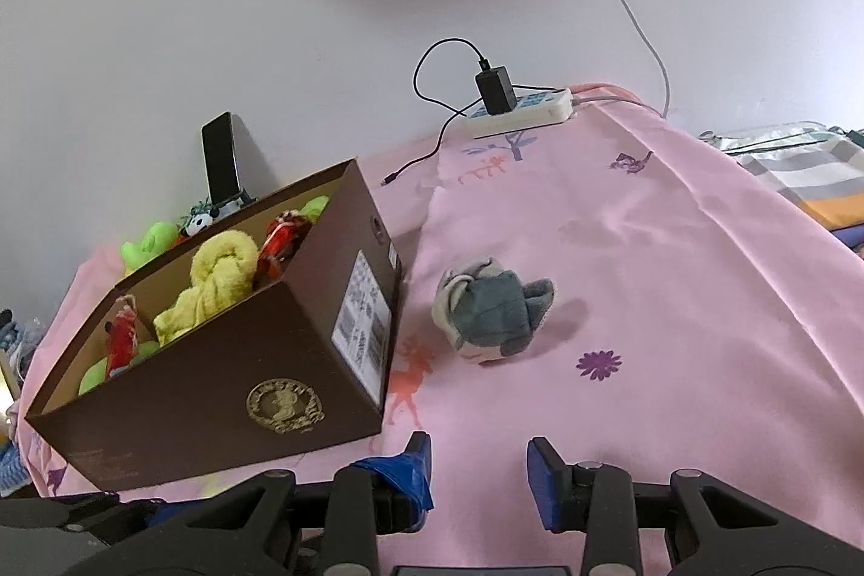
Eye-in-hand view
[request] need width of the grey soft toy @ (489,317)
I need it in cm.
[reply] My estimate is 6.1 centimeters.
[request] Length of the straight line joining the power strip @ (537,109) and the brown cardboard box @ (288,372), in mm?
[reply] Estimated: 541 millimeters.
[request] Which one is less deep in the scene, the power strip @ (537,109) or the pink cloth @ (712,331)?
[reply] Going with the pink cloth.
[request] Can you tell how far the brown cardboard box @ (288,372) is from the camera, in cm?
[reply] 21.9 centimeters, roughly.
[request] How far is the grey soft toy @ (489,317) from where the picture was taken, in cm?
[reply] I'd say 24.2 centimeters.
